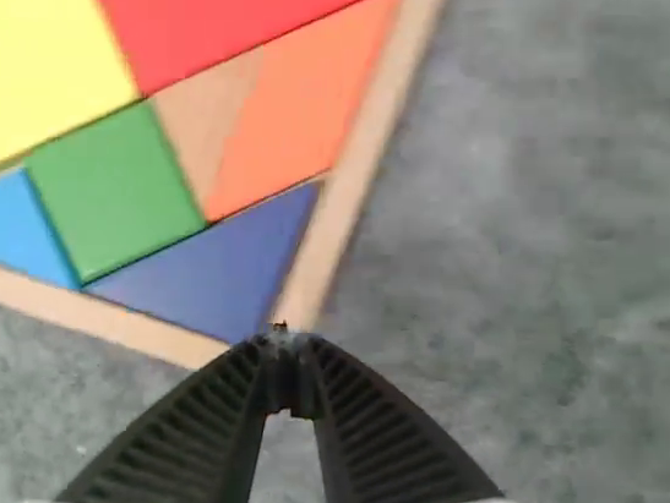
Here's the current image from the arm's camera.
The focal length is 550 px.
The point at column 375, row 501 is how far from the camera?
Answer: 3.2 in
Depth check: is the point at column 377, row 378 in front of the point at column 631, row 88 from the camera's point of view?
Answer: yes
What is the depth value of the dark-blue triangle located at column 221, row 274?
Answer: 5.8 in
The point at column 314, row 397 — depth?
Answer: 4.3 in
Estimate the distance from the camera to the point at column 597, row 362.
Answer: 6.5 in
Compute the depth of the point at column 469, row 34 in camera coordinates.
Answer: 6.1 in
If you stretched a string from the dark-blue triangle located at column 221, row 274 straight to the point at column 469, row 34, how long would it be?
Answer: 3.7 in
